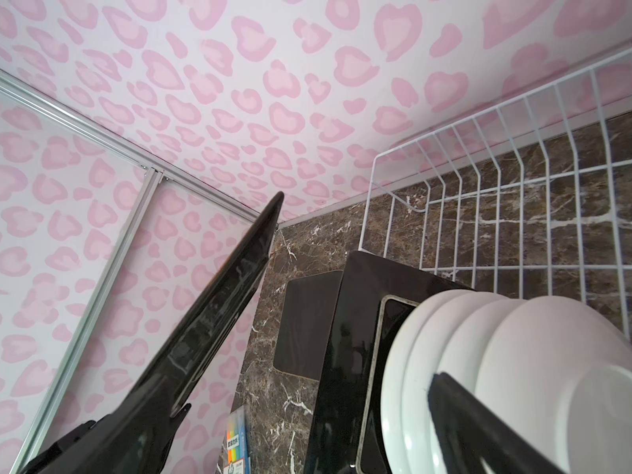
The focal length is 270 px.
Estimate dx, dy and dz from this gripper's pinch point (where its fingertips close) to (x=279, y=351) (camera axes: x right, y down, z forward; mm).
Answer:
(-81, 206, 536)

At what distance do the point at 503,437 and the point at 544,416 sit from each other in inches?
6.19

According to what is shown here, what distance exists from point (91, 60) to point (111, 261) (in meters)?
0.39

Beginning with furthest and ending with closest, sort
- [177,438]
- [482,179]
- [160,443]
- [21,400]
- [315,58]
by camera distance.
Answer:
[177,438], [21,400], [482,179], [315,58], [160,443]

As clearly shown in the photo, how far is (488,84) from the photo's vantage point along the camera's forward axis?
0.38 m

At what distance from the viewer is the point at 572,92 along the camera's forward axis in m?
0.36

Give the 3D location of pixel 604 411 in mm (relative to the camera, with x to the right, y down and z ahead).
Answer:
(180, 102, 178)

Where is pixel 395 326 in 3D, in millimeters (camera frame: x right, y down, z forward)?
(73, 77, 251)

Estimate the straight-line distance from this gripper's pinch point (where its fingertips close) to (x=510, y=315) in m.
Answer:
0.19

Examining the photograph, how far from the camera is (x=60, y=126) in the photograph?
0.59 meters

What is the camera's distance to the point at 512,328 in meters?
0.20

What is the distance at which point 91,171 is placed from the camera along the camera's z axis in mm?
618

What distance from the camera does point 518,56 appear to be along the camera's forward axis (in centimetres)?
34.3

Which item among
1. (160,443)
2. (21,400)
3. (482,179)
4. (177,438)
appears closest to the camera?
(160,443)

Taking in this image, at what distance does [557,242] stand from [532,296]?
6.9 centimetres

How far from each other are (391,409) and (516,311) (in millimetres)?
120

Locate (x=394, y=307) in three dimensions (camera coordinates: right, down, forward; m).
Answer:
(0.072, 0.062, 0.255)

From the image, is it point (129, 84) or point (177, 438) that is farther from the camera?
point (177, 438)

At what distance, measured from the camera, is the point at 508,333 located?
0.647ft

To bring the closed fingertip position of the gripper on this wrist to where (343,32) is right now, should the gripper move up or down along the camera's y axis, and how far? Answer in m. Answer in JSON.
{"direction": "up", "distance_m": 0.304}

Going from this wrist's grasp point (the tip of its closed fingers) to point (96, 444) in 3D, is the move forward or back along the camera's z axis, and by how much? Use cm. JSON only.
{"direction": "back", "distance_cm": 3.3}

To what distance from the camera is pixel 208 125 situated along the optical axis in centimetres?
56.0

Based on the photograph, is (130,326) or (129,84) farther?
(130,326)

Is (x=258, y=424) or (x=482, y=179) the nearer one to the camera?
(x=482, y=179)

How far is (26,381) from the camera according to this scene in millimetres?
501

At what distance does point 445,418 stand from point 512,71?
0.43 m

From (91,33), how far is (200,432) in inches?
34.41
